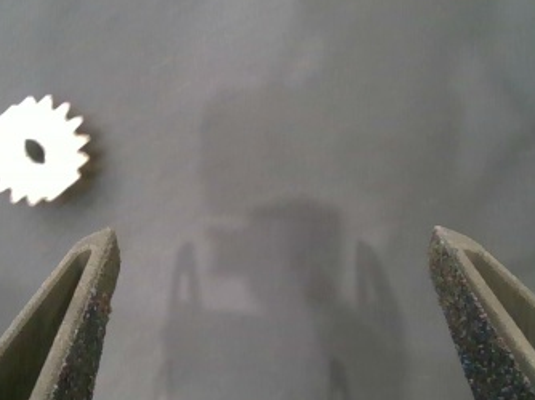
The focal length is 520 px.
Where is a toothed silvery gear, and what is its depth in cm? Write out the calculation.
Location: (34, 156)
Edges: (3, 112), (67, 188)
Span in pixels = √((67 − 3)² + (188 − 112)²) = 99 px
Real span ≈ 4.2 cm
Distance from the camera = focal length × real span / span in pixels = 520 × 4.2 / 99 = 22.1 cm
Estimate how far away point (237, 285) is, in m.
0.245
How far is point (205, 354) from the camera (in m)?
0.250
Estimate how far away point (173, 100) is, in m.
0.237
